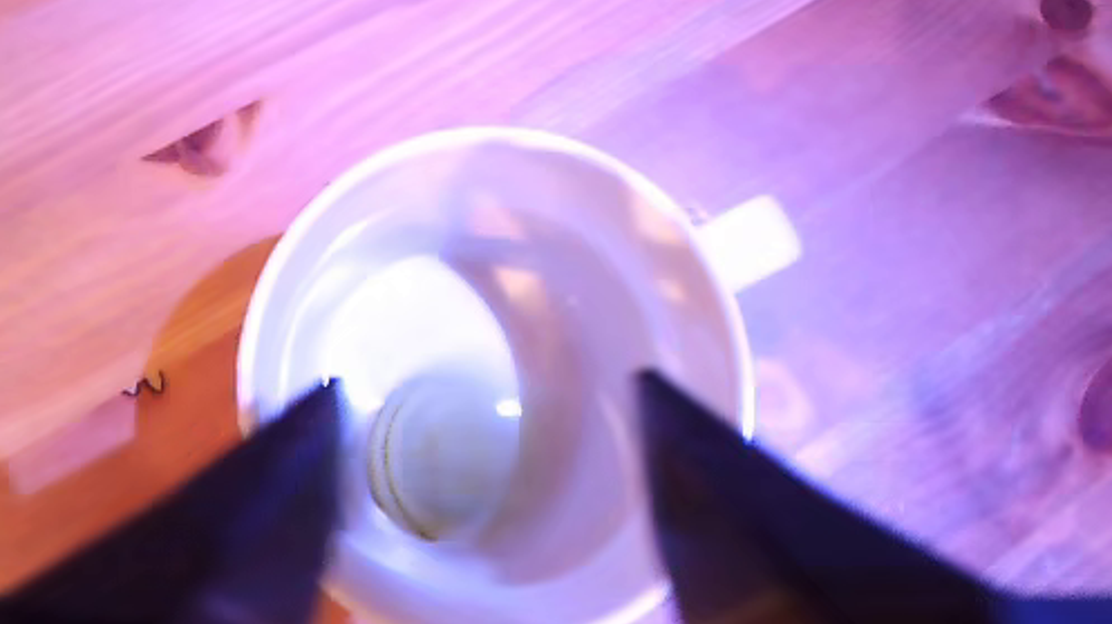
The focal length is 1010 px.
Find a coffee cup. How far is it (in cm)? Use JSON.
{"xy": [641, 305], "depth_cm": 18.7}
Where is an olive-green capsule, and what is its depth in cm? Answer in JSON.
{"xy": [439, 455], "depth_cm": 22.3}
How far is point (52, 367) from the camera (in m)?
0.229
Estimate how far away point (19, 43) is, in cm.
24.5
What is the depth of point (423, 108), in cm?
25.4
